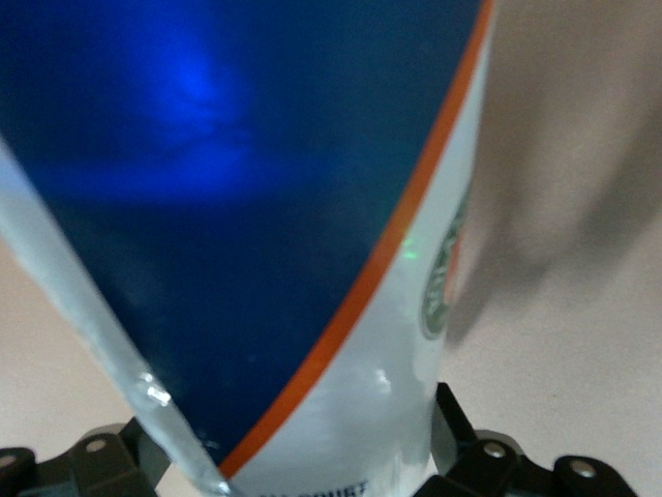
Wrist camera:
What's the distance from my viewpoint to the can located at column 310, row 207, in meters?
0.090 meters

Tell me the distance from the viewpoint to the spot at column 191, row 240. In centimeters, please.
9.0 centimeters

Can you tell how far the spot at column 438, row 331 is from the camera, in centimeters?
13.5 centimeters

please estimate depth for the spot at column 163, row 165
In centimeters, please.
8.8 centimeters

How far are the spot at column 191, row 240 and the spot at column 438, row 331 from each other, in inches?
3.4 inches

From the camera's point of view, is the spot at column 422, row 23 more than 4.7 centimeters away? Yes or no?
Yes

